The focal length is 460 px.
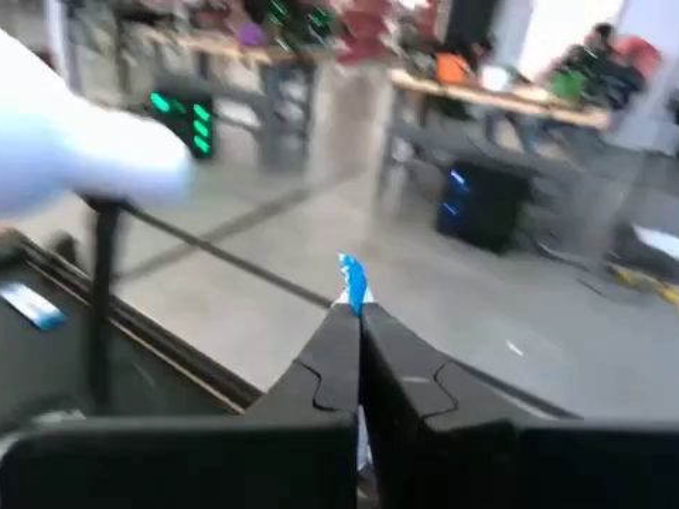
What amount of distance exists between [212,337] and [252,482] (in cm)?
184.7

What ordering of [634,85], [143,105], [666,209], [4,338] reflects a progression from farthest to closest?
[143,105] → [666,209] → [634,85] → [4,338]

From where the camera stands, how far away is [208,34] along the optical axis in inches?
134.96

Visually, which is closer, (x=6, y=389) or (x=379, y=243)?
(x=6, y=389)

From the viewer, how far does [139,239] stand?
2.35m

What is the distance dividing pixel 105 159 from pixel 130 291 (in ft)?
6.11

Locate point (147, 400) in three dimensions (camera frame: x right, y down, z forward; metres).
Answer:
(-0.205, 0.156, 0.478)

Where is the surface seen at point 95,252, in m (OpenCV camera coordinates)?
(-0.170, -0.001, 0.308)

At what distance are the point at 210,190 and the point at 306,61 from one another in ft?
3.99

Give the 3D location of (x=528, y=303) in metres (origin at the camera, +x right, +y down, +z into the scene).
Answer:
(0.924, 0.240, 2.315)

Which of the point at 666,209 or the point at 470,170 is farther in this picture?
the point at 666,209

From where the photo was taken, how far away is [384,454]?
0.08 meters

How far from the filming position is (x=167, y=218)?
102.36 inches

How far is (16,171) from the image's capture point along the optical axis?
24.9 centimetres

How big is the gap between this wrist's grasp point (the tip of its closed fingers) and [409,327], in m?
1.96

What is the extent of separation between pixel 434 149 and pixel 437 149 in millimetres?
23

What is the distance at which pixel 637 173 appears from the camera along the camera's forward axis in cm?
324.8

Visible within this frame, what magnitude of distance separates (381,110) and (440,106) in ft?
4.80

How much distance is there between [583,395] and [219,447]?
2.07 metres

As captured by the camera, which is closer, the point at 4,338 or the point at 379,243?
the point at 4,338

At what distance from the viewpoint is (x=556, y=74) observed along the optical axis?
2760 mm

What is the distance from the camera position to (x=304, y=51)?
10.923 ft

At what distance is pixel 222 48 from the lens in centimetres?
314.3

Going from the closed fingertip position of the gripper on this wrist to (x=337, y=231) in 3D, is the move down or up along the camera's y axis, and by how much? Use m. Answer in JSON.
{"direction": "up", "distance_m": 0.156}

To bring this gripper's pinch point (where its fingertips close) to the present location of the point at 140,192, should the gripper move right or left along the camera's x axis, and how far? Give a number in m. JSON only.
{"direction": "left", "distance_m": 0.135}

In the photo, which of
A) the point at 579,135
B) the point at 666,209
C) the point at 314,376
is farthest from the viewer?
the point at 666,209

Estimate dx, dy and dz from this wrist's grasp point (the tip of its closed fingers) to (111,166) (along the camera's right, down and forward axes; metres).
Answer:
(-0.147, -0.073, 0.169)
